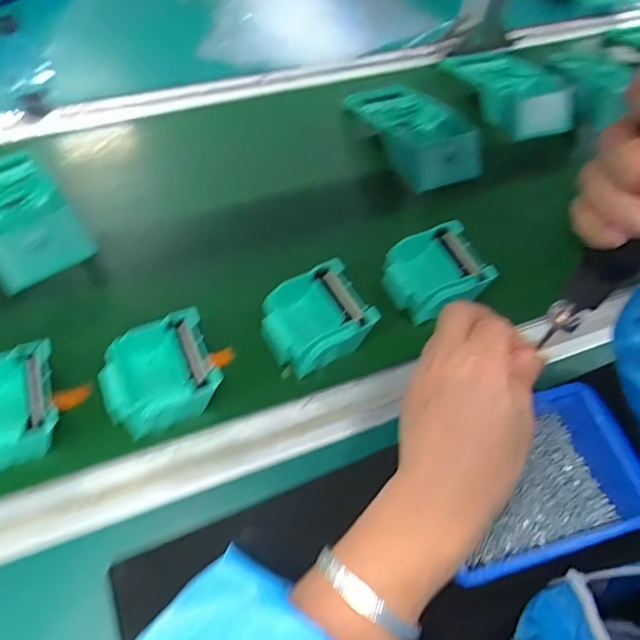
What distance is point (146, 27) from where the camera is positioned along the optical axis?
0.77 meters

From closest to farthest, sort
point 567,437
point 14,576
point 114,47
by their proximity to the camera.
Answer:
point 14,576 < point 567,437 < point 114,47

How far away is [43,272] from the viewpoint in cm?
43.1

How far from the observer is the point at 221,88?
636 mm

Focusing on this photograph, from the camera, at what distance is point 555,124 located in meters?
0.67

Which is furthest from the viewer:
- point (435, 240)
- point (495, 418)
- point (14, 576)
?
point (435, 240)

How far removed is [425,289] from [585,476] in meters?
0.19

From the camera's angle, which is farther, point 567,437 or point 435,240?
point 435,240

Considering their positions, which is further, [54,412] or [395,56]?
[395,56]

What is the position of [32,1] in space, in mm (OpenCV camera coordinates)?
(-447, -496, 780)

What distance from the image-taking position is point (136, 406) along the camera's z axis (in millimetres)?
373

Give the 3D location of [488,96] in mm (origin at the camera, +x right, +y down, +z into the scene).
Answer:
(217, -287, 645)

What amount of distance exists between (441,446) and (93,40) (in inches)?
36.28

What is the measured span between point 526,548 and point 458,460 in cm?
11.1

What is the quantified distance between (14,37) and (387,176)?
1.908 ft

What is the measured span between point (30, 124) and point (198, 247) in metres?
0.29

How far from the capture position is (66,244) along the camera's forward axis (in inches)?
17.18

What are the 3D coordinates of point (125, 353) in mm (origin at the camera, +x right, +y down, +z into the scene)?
(-151, 26, 390)

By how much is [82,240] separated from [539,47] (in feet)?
2.37

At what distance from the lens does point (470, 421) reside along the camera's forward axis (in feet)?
0.89

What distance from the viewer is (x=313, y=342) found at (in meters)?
0.41

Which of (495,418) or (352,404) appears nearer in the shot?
(495,418)

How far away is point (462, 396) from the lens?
27.2 centimetres
